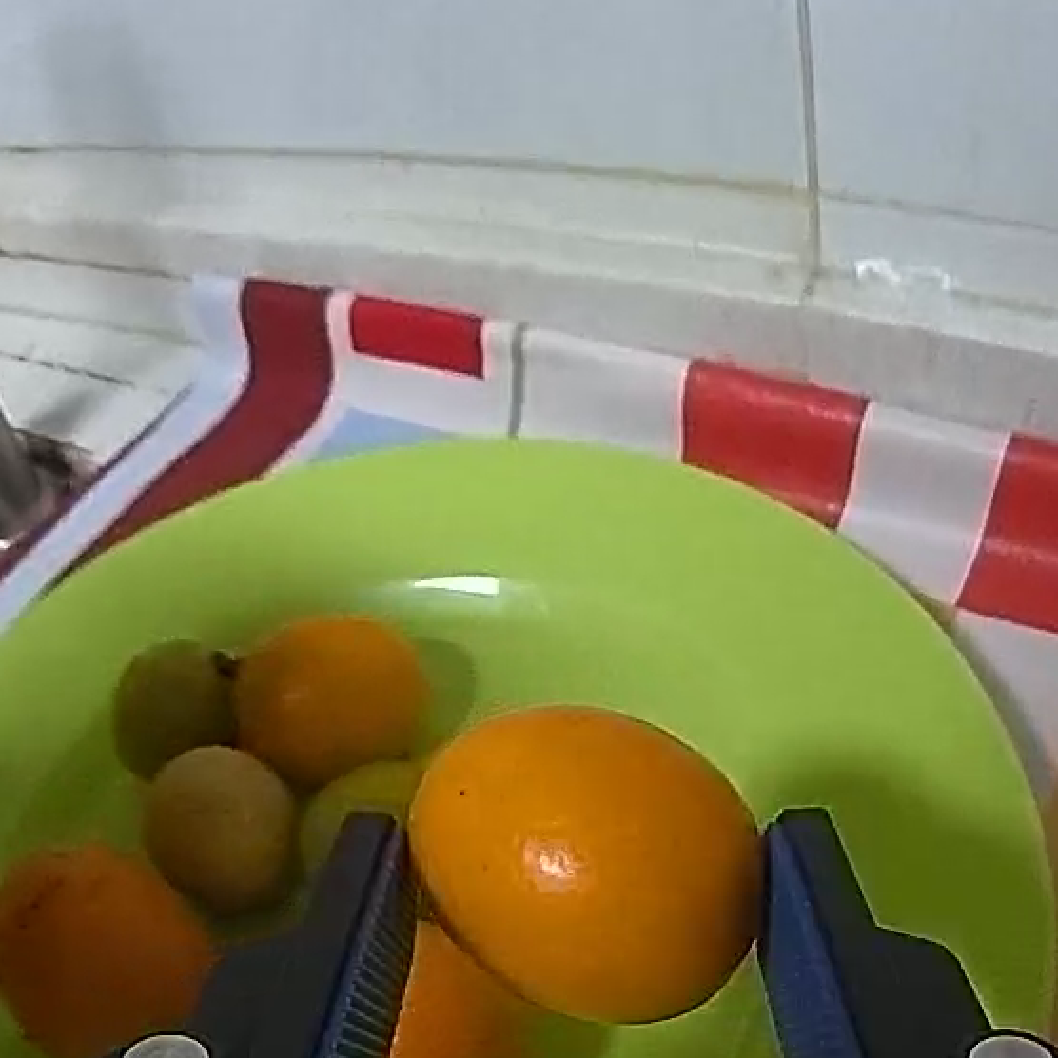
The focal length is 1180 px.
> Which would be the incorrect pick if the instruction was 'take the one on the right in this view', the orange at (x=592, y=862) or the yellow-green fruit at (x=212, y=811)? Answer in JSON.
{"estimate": "the yellow-green fruit"}
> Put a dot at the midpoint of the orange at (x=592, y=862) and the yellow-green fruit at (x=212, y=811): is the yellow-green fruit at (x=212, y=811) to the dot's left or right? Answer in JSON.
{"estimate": "left"}
